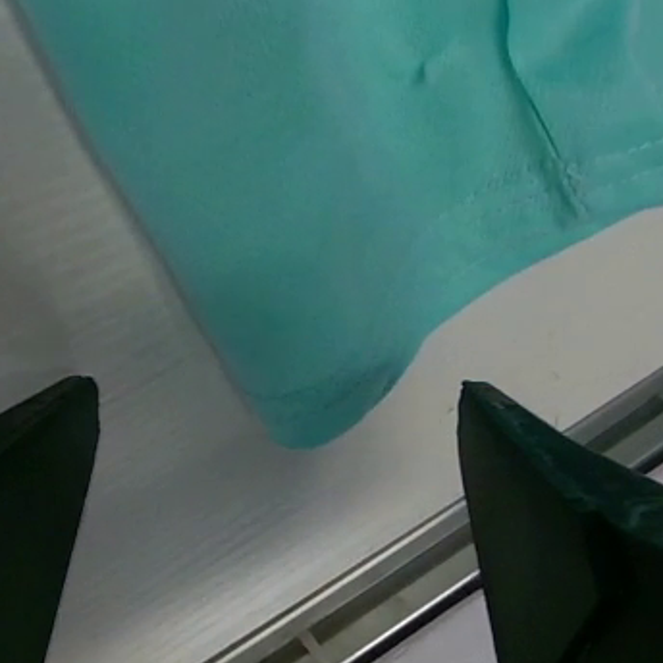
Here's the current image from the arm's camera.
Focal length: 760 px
**Teleop check — nudging the hand 2 centimeters forward, would it still be short of the teal cloth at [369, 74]?**
Yes.

**The teal cloth, relative to the gripper: left side or right side? Reply in plain English.**
With the gripper as reference, the teal cloth sits to the right.

